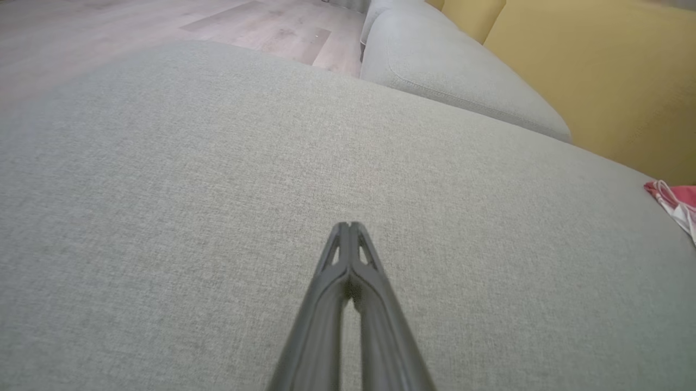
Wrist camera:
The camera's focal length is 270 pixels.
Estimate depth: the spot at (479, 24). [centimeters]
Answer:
150.3 cm
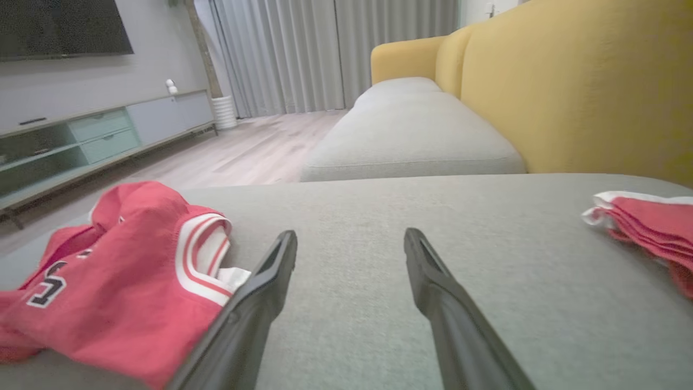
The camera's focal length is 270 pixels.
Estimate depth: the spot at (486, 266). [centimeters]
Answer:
23.5 cm
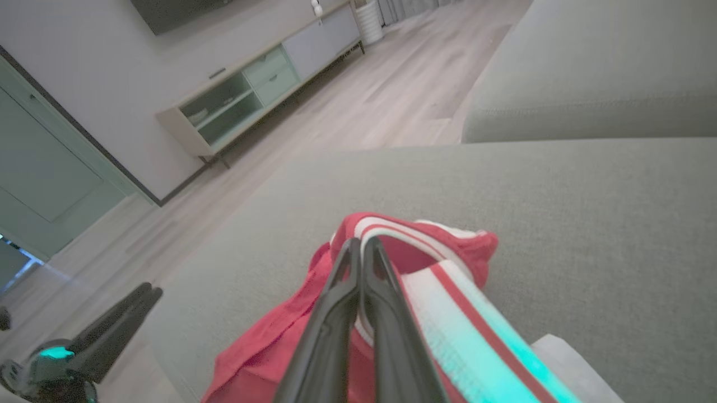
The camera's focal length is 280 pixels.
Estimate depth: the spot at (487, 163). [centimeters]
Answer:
37.3 cm
